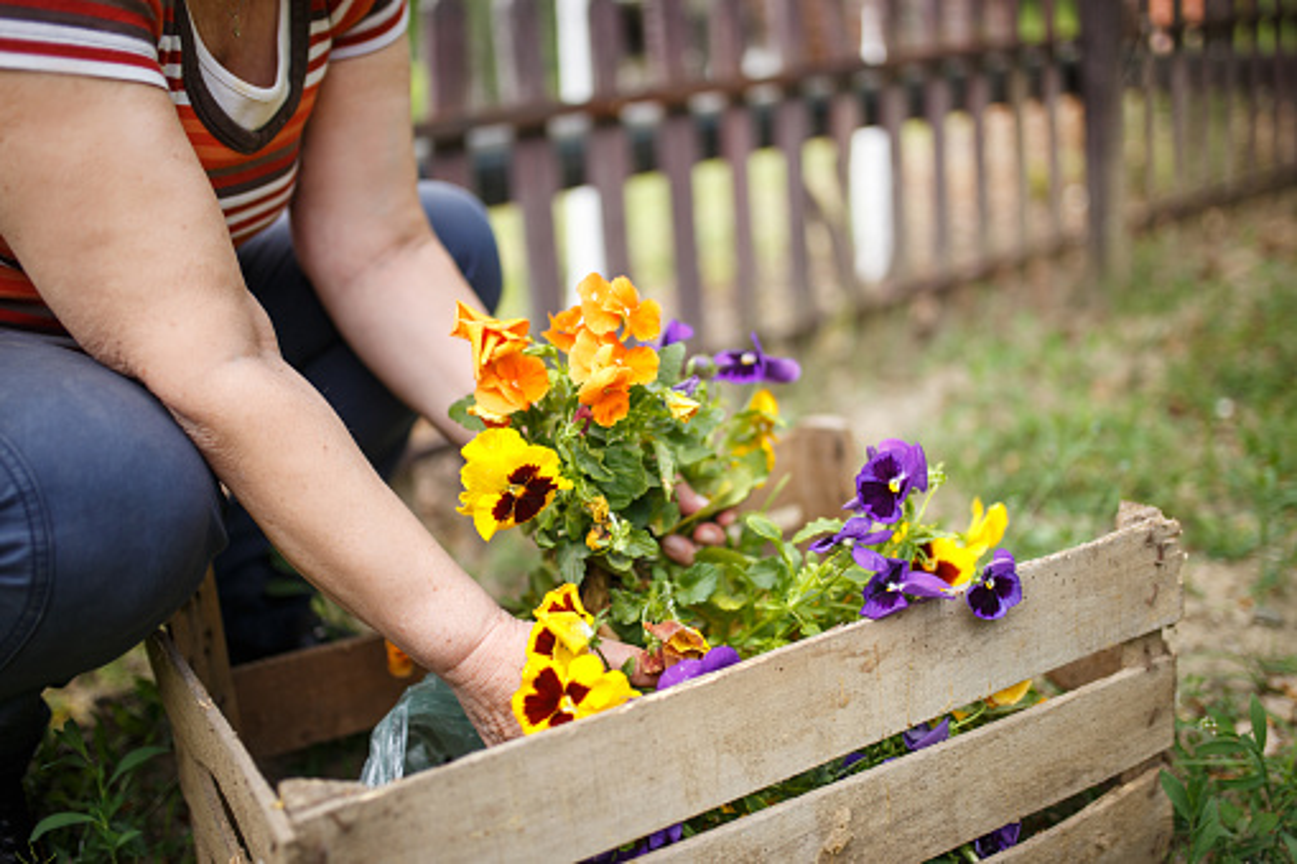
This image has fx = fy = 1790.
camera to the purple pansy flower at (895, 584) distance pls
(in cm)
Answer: 110.2 centimetres, roughly.
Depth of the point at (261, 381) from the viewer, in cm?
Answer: Maybe 106.3 centimetres.
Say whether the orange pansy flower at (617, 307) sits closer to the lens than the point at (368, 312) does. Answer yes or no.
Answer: Yes.
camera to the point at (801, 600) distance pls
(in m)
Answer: Roughly 1.177 metres.
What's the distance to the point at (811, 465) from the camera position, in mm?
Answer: I'd say 1495 millimetres.
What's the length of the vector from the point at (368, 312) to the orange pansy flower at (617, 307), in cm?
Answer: Roughly 25.9 centimetres in a straight line.
